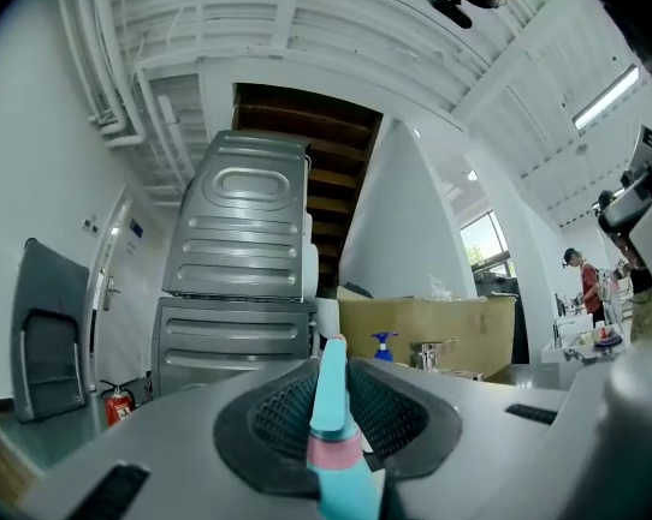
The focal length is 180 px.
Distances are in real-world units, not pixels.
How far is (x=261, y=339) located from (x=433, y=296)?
599 mm

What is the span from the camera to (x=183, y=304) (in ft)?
1.57

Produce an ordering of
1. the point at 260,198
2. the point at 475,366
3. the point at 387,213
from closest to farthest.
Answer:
the point at 475,366, the point at 260,198, the point at 387,213

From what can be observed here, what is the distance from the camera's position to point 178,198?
6.520 feet

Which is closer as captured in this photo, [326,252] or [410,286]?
[410,286]

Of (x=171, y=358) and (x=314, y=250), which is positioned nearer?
(x=171, y=358)

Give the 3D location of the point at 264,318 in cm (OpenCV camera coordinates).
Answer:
(-19.7, 18.5, 53.9)

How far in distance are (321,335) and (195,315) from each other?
0.90 metres

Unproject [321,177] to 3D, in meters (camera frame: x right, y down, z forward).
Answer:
(-0.042, -0.807, 1.692)

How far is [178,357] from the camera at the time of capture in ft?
1.37

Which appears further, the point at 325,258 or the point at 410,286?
the point at 325,258

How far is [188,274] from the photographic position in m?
0.52

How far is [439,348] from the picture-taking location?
38.3cm

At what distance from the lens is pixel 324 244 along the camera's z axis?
86.74 inches

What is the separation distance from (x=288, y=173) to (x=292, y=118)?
3.315 feet

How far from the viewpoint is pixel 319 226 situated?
2015mm

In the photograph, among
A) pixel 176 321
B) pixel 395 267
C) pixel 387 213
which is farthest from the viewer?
pixel 387 213

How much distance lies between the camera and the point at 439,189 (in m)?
1.04

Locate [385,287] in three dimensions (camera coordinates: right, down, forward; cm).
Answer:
(50.9, 23.4, 149.4)

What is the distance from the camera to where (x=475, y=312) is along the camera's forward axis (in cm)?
42.4

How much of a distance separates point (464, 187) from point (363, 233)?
1771 mm

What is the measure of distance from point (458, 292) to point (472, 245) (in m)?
3.20

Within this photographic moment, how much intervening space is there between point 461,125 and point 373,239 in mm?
1470
